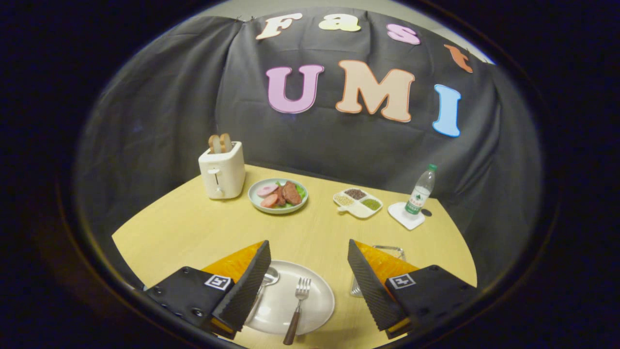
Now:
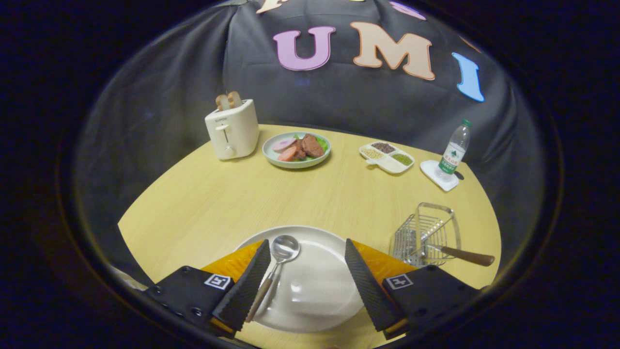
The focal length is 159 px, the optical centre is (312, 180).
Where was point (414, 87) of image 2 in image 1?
[389, 131]
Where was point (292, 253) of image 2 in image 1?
[273, 279]
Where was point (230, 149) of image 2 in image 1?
[219, 190]
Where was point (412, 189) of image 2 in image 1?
[378, 230]
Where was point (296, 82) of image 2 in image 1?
[281, 127]
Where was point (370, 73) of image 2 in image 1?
[350, 118]
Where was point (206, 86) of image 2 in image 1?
[199, 118]
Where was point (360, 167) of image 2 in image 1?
[332, 214]
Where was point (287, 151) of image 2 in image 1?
[270, 198]
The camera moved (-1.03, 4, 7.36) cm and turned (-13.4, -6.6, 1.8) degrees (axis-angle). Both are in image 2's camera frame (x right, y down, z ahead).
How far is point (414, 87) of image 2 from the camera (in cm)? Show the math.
Match in image 1: (389, 131)
Lens distortion: too large to triangulate
Depth ≈ 39.8 cm
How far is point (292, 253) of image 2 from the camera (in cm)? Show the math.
Match in image 1: (273, 279)
Lens distortion: too large to triangulate
Depth ≈ 22.0 cm
